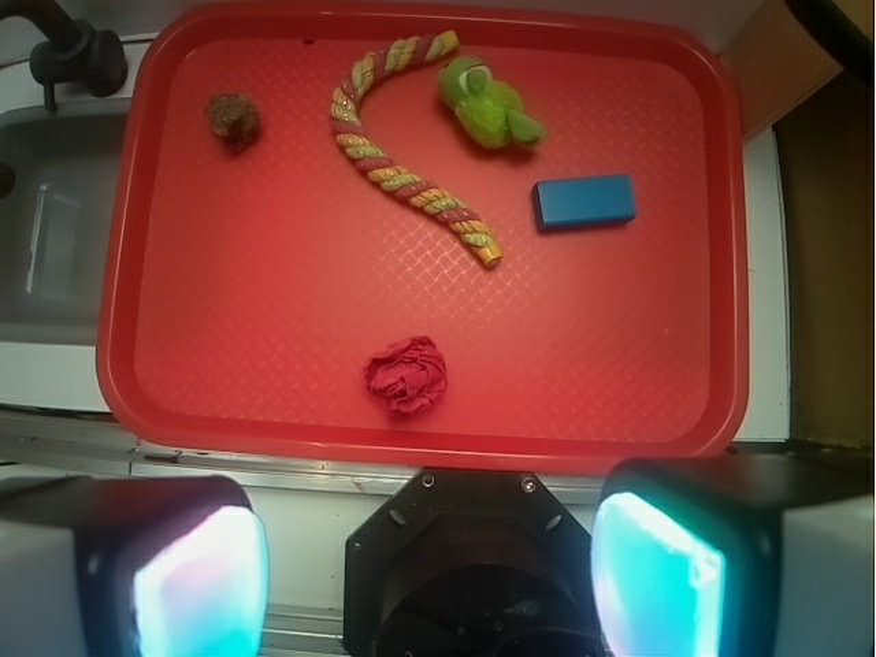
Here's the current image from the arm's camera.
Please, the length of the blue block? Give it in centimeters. 6.4 cm
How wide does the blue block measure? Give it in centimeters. 3.2 cm
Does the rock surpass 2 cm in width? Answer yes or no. Yes
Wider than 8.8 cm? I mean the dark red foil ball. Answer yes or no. No
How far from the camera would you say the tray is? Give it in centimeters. 27.9 cm
